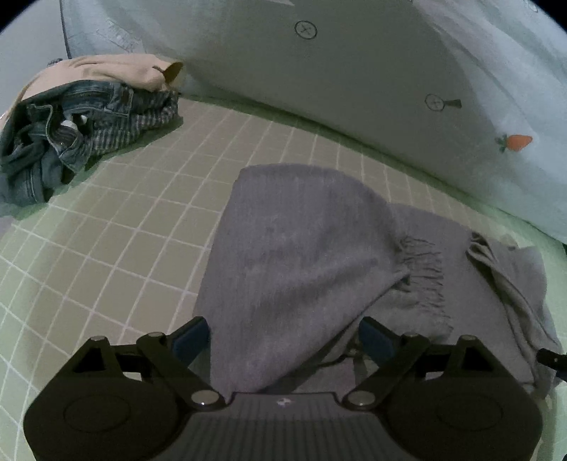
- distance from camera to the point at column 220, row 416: 5cm
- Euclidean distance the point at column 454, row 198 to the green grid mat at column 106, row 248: 50cm
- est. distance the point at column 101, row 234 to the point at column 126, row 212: 4cm
